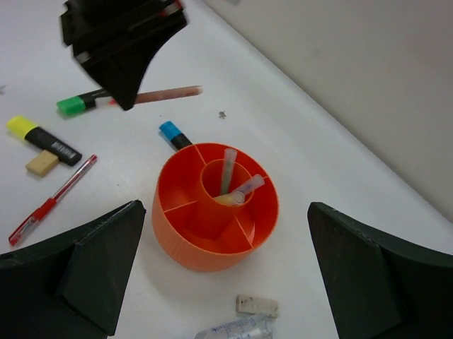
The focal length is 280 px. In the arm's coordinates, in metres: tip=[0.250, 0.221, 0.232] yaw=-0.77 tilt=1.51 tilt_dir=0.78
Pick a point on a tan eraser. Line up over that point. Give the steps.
Tan eraser: at (39, 166)
Where the gripper would land: (162, 299)
Gap right in the image ≈ -0.181 m
Gap up in the image ≈ 0.144 m
Image right, in the arm's axes = (cos(yaw), sin(yaw)) = (cos(-0.77), sin(-0.77)) = (0.718, -0.696)
Image up, in the arm's axes = (-sin(yaw), cos(yaw)) = (0.696, 0.718)
Move = gap right · image right + gap up · image up = -0.181 · (0.718, -0.696) + 0.144 · (0.696, 0.718) = (-0.030, 0.229) m
Goal = tip + move = (0.250, 0.221) + (-0.030, 0.229) = (0.220, 0.450) m
Length of the move = √((-0.030)² + 0.229²) = 0.231 m
Lined up before moving (within 0.02 m)? 0.231 ≥ 0.02, so no
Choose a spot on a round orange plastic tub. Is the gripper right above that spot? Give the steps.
Round orange plastic tub: at (207, 234)
Where the gripper would land: (162, 299)
Gap right in the image ≈ 0.040 m
Gap up in the image ≈ 0.071 m
Image right, in the arm's axes = (cos(yaw), sin(yaw)) = (cos(-0.77), sin(-0.77)) = (0.718, -0.696)
Image up, in the arm's axes = (-sin(yaw), cos(yaw)) = (0.696, 0.718)
Move = gap right · image right + gap up · image up = 0.040 · (0.718, -0.696) + 0.071 · (0.696, 0.718) = (0.078, 0.023) m
Goal = tip + move = (0.250, 0.221) + (0.078, 0.023) = (0.328, 0.244) m
Length of the move = √(0.078² + 0.023²) = 0.081 m
Lined up (within 0.02 m)? 0.081 ≥ 0.02, so no
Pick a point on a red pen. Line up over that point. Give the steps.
Red pen: at (32, 222)
Where the gripper would land: (162, 299)
Gap right in the image ≈ -0.163 m
Gap up in the image ≈ 0.070 m
Image right, in the arm's axes = (cos(yaw), sin(yaw)) = (cos(-0.77), sin(-0.77)) = (0.718, -0.696)
Image up, in the arm's axes = (-sin(yaw), cos(yaw)) = (0.696, 0.718)
Move = gap right · image right + gap up · image up = -0.163 · (0.718, -0.696) + 0.070 · (0.696, 0.718) = (-0.068, 0.164) m
Goal = tip + move = (0.250, 0.221) + (-0.068, 0.164) = (0.182, 0.385) m
Length of the move = √((-0.068)² + 0.164²) = 0.178 m
Lined up before moving (within 0.02 m)? 0.178 ≥ 0.02, so no
